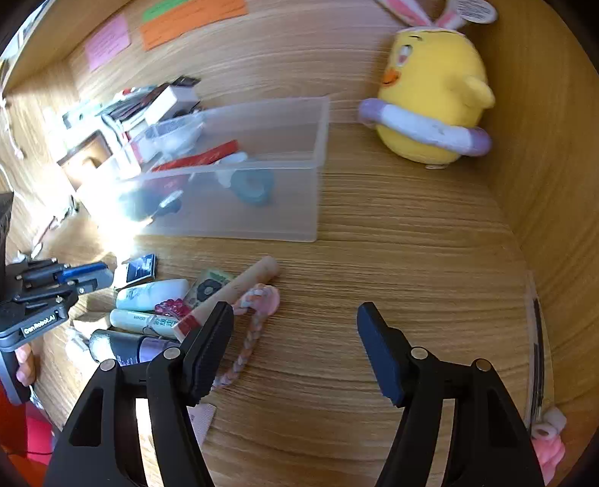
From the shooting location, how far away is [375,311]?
98 mm

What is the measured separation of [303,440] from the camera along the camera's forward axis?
9.4 cm

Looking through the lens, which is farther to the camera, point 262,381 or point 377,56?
point 377,56

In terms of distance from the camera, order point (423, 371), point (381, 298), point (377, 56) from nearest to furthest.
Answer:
point (423, 371) → point (381, 298) → point (377, 56)

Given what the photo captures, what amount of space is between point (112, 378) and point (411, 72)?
0.297 m

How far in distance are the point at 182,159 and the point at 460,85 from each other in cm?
32.5

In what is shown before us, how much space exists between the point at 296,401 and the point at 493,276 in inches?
6.95

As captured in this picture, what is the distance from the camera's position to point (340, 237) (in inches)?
7.42

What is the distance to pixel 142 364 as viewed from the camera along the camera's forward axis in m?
0.064

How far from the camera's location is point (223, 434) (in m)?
0.097

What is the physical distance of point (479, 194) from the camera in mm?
209

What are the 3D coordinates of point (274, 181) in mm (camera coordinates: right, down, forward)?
(-15, -39, 144)

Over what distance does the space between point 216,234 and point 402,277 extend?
0.156 meters

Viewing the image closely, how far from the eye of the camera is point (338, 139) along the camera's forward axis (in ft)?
1.009

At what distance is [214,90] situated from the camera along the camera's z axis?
0.326 m

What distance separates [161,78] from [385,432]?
0.555 meters

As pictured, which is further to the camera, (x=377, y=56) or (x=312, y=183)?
(x=377, y=56)

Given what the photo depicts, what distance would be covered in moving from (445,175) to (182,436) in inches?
12.20

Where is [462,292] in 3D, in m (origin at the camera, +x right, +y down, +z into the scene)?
(0.122, 0.035, 0.142)

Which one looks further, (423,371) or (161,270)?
(161,270)

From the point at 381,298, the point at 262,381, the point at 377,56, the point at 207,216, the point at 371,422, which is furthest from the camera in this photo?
the point at 377,56

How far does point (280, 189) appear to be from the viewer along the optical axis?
148 mm

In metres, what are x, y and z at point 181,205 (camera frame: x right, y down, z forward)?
(-0.096, -0.031, 0.172)
